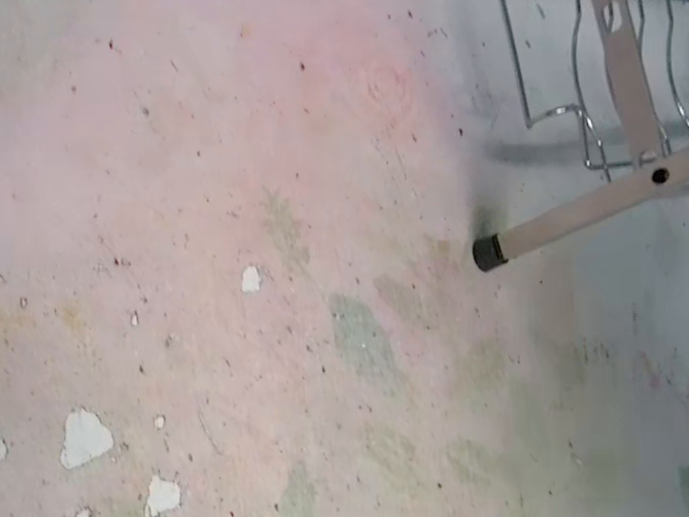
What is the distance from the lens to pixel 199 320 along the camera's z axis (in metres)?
0.259

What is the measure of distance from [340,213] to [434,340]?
74 millimetres

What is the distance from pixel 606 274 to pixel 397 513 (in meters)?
0.233

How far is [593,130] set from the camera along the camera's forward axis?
20.37 inches

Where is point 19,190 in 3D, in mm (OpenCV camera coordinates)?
(-106, -24, 218)

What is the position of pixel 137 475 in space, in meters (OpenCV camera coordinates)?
(-0.067, 0.068, 0.221)

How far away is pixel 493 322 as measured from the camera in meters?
0.395

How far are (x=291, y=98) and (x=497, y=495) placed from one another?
198 mm

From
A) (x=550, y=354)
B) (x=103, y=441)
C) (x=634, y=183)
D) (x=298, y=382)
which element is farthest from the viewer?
(x=550, y=354)

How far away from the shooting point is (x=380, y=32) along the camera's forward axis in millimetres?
391

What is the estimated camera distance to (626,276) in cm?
50.7

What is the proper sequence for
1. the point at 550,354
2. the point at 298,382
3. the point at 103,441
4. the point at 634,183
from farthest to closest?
the point at 550,354 → the point at 634,183 → the point at 298,382 → the point at 103,441

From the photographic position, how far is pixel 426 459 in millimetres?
331

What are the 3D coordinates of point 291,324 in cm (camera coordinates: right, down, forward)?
(-2.2, 2.6, 29.3)

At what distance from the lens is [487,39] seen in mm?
460

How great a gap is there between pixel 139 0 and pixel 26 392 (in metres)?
0.156

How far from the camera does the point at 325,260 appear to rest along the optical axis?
12.53 inches

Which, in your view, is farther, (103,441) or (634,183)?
(634,183)

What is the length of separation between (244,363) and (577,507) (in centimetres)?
22.2

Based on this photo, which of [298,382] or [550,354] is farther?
[550,354]

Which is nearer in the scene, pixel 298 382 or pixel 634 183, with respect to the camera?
pixel 298 382

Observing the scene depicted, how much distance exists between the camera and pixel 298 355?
0.954 feet

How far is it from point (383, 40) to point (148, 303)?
7.87 inches
